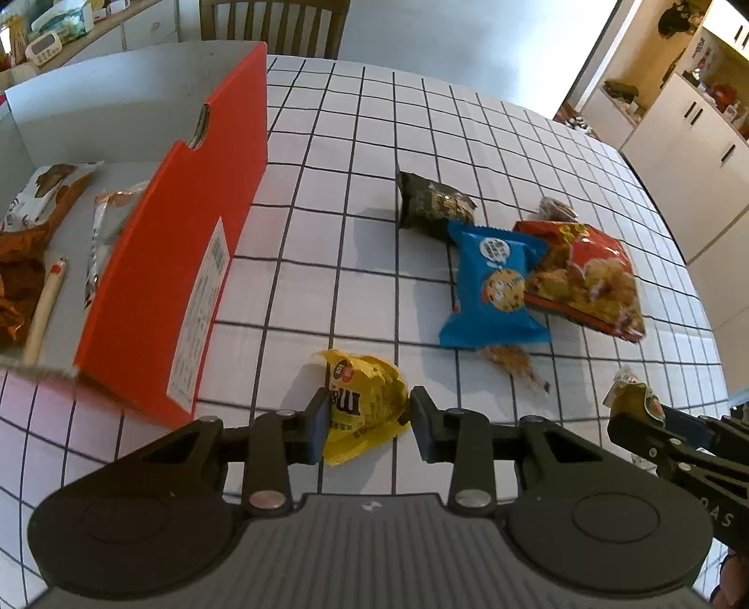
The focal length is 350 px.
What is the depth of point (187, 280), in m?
0.140
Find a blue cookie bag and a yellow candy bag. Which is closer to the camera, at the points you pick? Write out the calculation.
Blue cookie bag: at (495, 291), depth ≈ 18.9 cm
Yellow candy bag: at (369, 398), depth ≈ 13.5 cm
Depths: 13.5 < 18.9
Answer: yellow candy bag
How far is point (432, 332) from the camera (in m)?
0.211
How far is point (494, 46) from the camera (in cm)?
78.8
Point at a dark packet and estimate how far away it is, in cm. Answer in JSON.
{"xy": [432, 206], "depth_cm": 21.9}
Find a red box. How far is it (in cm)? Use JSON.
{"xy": [187, 262], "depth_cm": 13.5}
